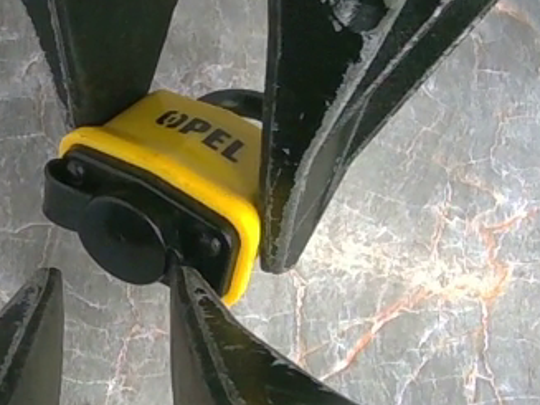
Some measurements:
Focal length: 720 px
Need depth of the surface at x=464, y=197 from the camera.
0.267 metres

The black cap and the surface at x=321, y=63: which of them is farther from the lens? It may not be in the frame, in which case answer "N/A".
the black cap

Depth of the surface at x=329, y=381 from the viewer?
0.246 metres

